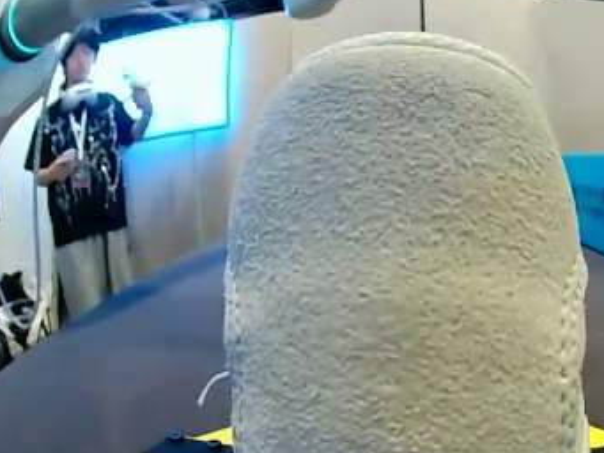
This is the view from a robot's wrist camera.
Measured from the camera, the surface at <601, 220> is 38.1 cm away.
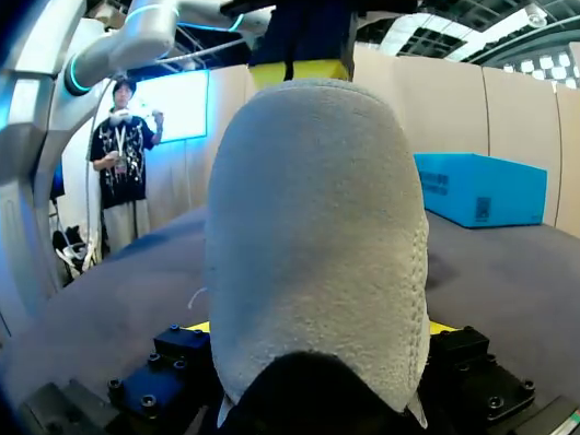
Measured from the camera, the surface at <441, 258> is 23.2 cm away.
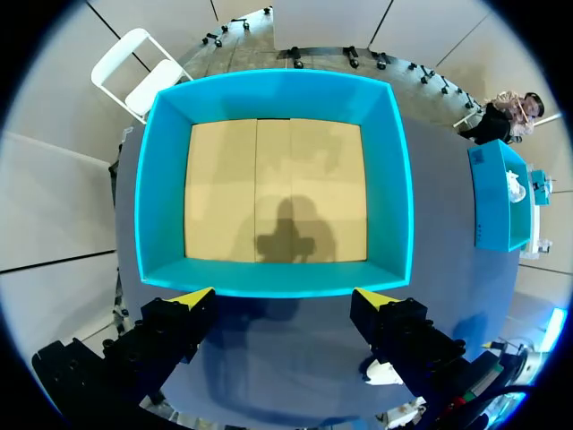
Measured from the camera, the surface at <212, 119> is 32.8 cm away.
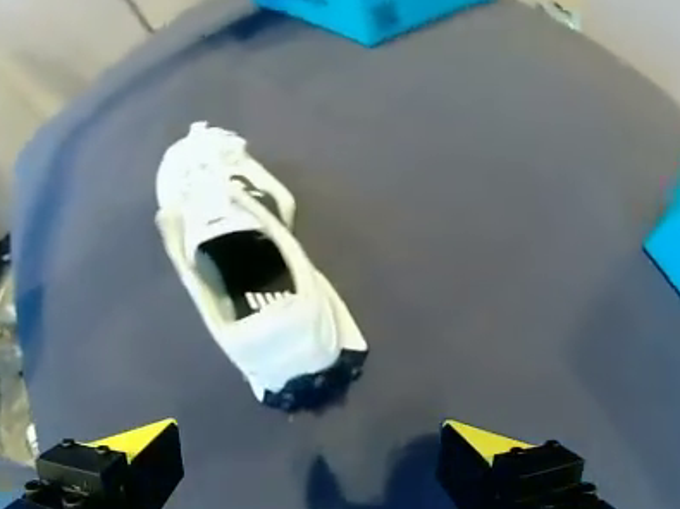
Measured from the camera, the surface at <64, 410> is 28.6 cm away.
